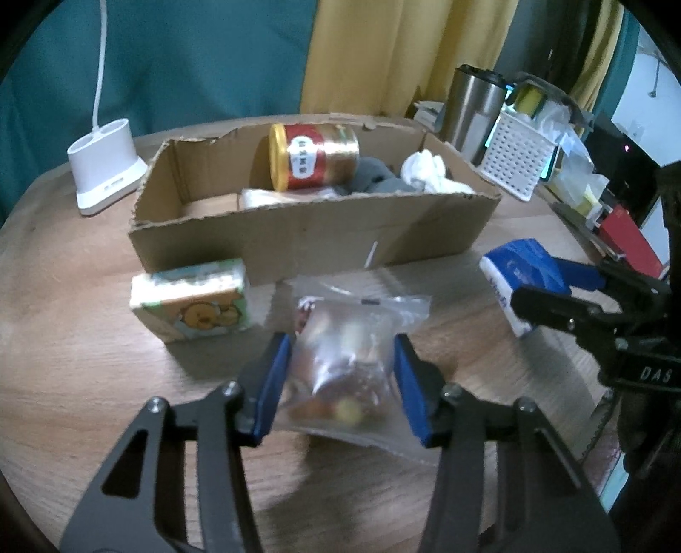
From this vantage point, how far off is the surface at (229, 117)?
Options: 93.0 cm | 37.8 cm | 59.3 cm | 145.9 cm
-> 37.8 cm
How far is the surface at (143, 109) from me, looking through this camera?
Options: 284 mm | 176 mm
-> 284 mm
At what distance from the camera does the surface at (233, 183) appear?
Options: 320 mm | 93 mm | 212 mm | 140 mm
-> 212 mm
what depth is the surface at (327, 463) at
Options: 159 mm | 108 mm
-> 108 mm
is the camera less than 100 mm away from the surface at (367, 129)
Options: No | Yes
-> No
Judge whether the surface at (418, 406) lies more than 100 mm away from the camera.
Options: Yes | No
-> No
